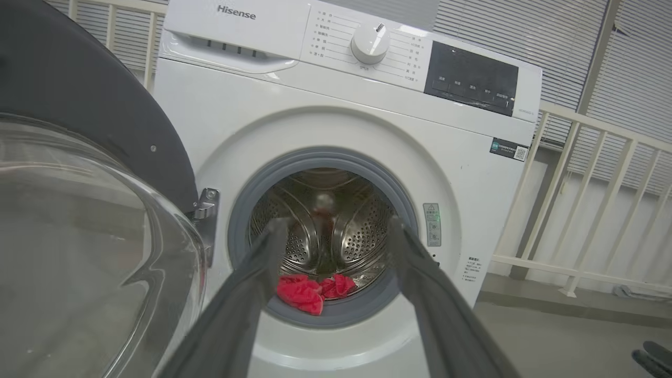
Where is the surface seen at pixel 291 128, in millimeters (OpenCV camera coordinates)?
(-69, -85, 404)

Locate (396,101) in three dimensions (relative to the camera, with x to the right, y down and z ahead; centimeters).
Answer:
(9.4, -12.5, 39.4)

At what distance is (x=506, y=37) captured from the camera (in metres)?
1.133

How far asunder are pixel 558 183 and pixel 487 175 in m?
1.437

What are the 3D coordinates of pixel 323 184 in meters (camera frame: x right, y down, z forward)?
(-0.035, 0.005, 0.755)

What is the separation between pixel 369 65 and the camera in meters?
0.388

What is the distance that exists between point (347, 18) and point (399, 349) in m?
0.574

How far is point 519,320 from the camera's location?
122.9 centimetres

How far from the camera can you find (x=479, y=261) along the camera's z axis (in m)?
0.451

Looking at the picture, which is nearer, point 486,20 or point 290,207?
point 290,207

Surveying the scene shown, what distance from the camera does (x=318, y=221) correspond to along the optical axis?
0.802m

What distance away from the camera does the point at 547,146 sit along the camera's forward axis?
4.419ft

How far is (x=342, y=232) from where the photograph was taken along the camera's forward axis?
2.610 ft

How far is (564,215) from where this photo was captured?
1481 mm

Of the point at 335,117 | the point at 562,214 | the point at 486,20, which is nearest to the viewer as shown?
the point at 335,117

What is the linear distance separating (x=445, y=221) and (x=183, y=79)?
474mm

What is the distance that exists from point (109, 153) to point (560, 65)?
5.467 feet

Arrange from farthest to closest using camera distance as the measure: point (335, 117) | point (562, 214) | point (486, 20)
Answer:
point (562, 214) > point (486, 20) > point (335, 117)

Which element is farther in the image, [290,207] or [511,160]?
[290,207]

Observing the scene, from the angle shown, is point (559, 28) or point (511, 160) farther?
point (559, 28)

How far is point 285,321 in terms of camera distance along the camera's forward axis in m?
0.471

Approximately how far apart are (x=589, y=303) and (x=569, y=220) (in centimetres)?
49.7

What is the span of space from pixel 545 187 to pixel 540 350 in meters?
0.871
